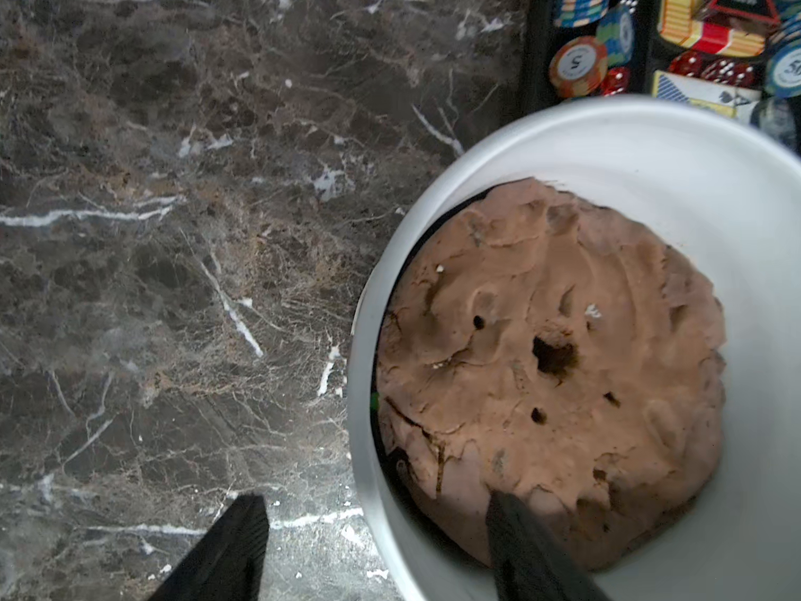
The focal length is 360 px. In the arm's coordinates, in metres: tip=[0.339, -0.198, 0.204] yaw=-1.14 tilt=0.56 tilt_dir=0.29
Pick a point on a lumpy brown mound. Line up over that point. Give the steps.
Lumpy brown mound: pixel (551, 362)
Going straight down, the gripper lands at: (371, 482)
Gap right in the picture ≈ 0.092 m
Gap up in the picture ≈ 0.031 m
Picture right, in the arm's axes = (cos(yaw), sin(yaw)) = (cos(-1.14), sin(-1.14)) = (0.418, -0.909)
Picture up, in the arm's axes = (-sin(yaw), cos(yaw)) = (0.909, 0.418)
Move = gap right × picture right + gap up × picture up = 0.092 × (0.418, -0.909) + 0.031 × (0.909, 0.418) = (0.067, -0.071) m
Goal = tip + move = (0.339, -0.198) + (0.067, -0.071) = (0.406, -0.269) m
Length of the move = √(0.067² + (-0.071)²) = 0.098 m
Lined up before the move (within 0.02 m)? 0.098 ≥ 0.02, so no
